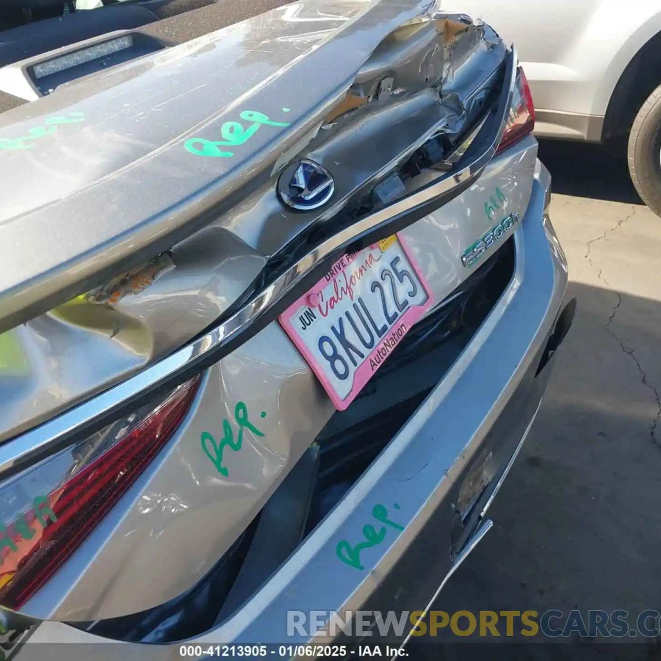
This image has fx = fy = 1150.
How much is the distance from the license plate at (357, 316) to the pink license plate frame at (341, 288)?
0.2 ft
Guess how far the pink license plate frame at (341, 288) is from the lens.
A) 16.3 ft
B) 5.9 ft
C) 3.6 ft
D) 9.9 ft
B
